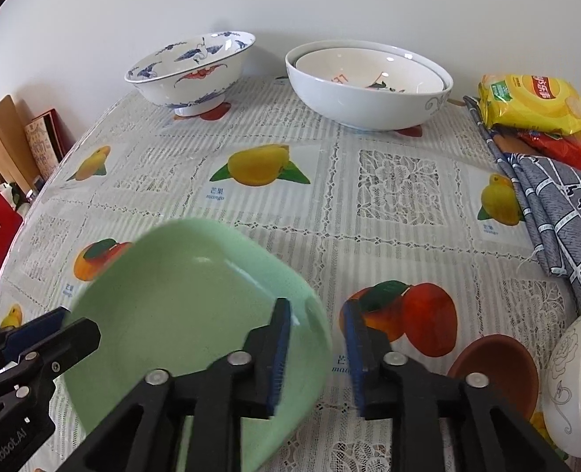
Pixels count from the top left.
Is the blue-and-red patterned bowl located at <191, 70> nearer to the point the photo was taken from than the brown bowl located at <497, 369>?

No

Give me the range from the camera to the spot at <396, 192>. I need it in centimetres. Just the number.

22.4

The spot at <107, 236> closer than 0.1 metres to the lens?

No

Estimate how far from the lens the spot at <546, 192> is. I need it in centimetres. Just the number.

16.3

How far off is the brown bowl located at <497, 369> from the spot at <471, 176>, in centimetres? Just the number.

18.8

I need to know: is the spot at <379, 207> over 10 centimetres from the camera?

Yes

